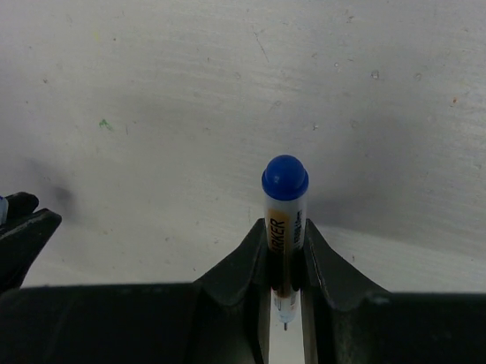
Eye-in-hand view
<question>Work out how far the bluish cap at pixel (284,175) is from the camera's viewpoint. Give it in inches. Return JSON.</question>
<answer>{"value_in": 3}</answer>
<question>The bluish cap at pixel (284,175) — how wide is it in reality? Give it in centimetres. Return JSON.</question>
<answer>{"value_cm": 1}</answer>
